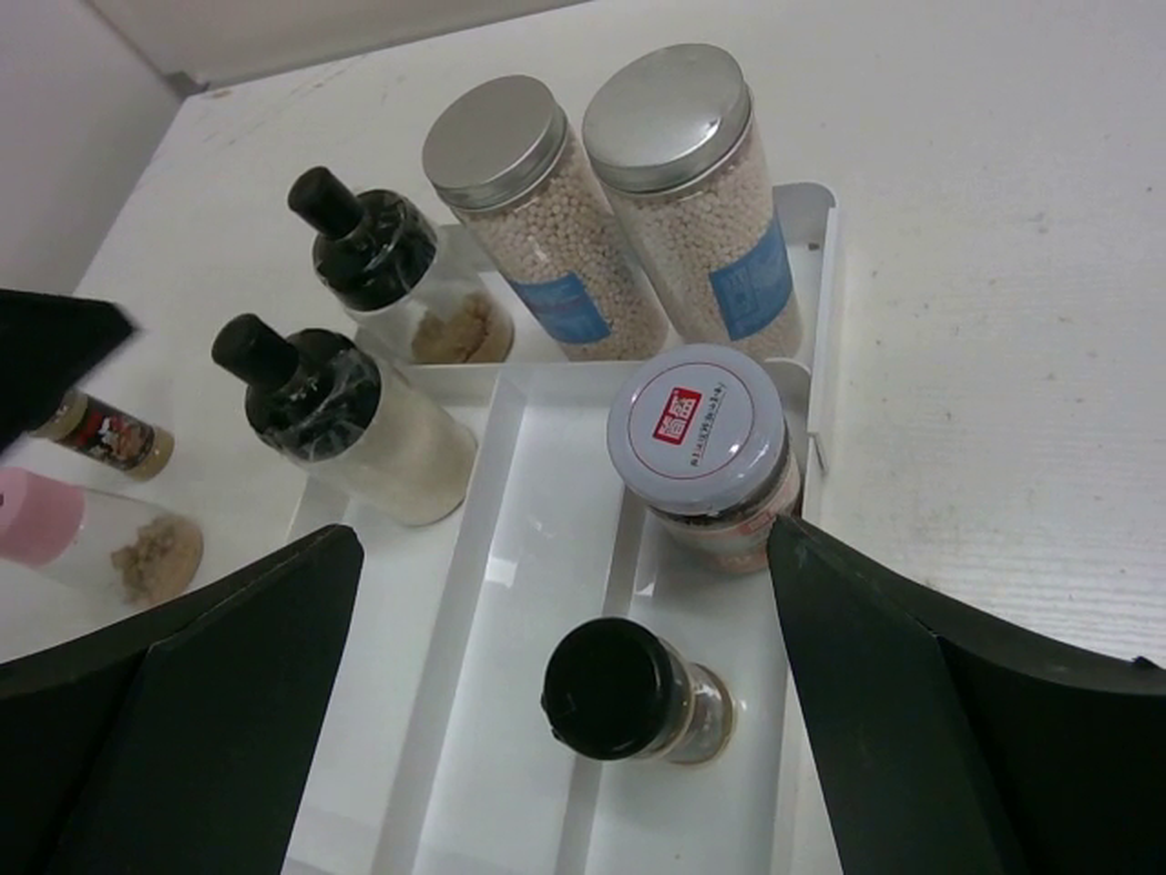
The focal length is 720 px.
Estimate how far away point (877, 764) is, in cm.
9.4
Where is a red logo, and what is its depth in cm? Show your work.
Location: (682, 405)
Edges: (666, 441), (689, 390)
Apparent size = sqrt((689 - 666)**2 + (441 - 390)**2) = 56 px
Physical size ~ 2.0 cm
Distance from the camera = focal length * physical size / apparent size = 720 * 2.0 / 56 = 25.7 cm
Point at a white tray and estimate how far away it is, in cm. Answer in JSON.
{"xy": [443, 775], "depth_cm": 32.7}
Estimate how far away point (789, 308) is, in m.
0.32
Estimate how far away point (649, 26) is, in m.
0.51
